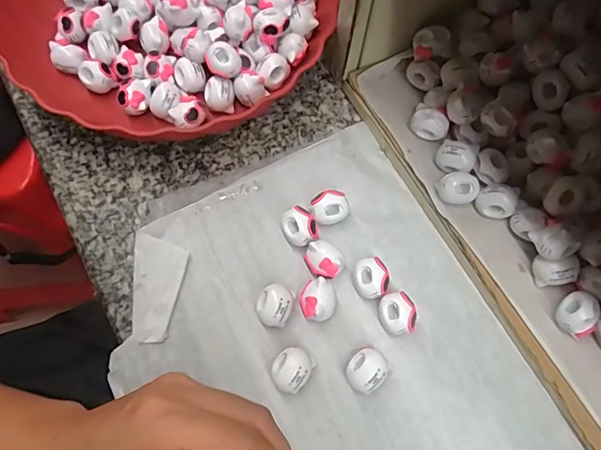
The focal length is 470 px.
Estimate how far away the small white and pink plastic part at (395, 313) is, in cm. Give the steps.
Endpoints: (398, 290), (398, 335)
True span ≈ 2.8 cm
Span in pixels = 335 − 290 = 45 px
Depth = focal length × true span / span in pixels = 470 × 2.8 / 45 = 29.2 cm
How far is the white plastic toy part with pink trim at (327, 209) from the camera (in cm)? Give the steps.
Endpoints: (310, 207), (349, 207)
True span ≈ 2.6 cm
Span in pixels = 349 − 310 = 39 px
Depth = focal length × true span / span in pixels = 470 × 2.6 / 39 = 31.3 cm
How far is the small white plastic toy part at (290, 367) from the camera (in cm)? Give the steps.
Endpoints: (306, 352), (277, 388)
True span ≈ 2.7 cm
Span in pixels = √((306 − 277)² + (388 − 352)²) = 46 px
Depth = focal length × true span / span in pixels = 470 × 2.7 / 46 = 27.6 cm
